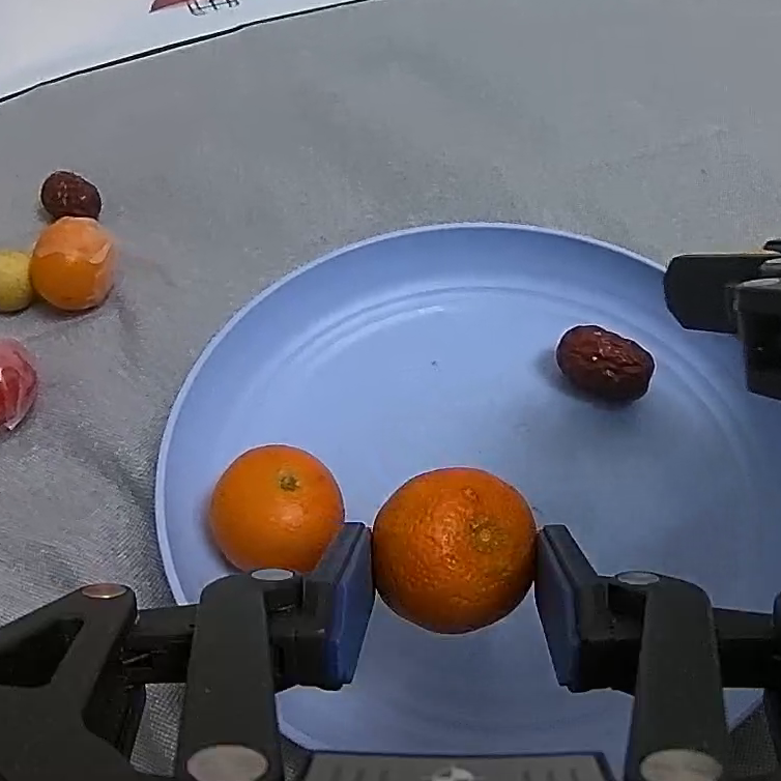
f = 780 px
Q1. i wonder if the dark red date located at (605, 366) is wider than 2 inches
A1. No.

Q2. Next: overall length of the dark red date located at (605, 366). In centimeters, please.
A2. I'd say 3.5 centimeters.

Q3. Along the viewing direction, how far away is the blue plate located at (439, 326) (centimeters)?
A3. That's 28.0 centimeters.

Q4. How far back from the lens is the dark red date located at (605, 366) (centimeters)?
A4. Roughly 25.7 centimeters.

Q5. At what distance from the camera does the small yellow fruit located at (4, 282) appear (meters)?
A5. Close to 0.272 meters.

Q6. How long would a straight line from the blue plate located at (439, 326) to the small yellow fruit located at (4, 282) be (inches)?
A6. About 7.0 inches, straight-line.

